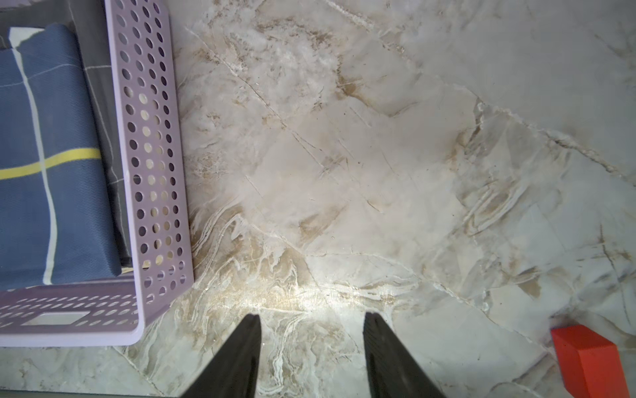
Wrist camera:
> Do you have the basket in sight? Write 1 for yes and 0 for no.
1
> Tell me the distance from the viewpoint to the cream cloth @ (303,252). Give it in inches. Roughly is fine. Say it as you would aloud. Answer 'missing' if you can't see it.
missing
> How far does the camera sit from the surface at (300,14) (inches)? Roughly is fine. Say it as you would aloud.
Ten inches
